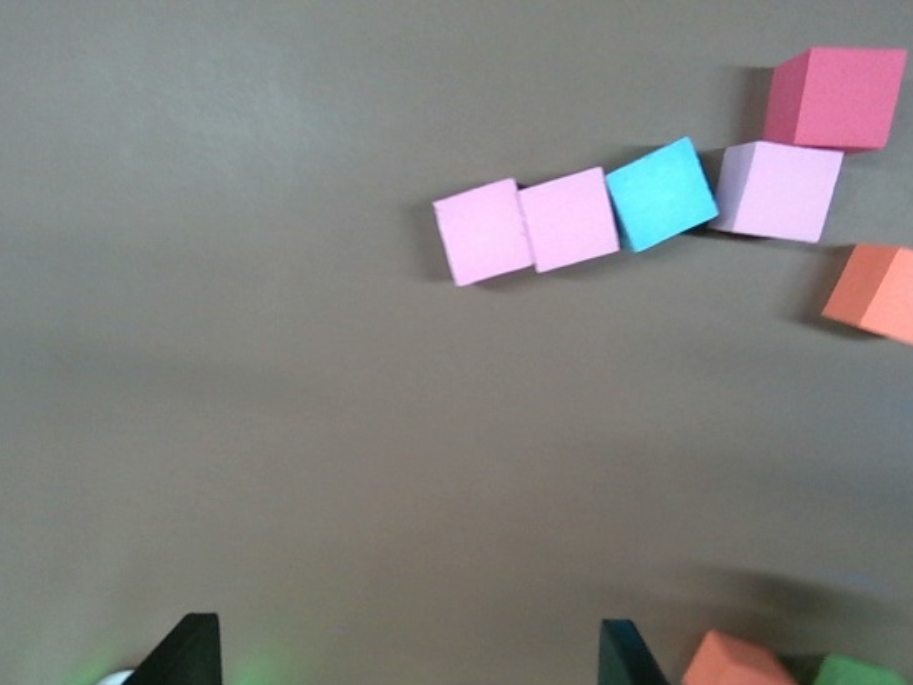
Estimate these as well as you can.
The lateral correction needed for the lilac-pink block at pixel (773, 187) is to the right.
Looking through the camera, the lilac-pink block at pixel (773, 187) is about 17.4 inches away.
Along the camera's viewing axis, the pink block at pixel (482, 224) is 18.4 inches out.
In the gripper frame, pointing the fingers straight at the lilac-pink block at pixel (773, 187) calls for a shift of 9.1 inches right and 7.4 inches up.
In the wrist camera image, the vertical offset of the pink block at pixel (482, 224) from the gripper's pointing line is 6.6 inches up.
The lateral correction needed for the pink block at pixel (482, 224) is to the right.
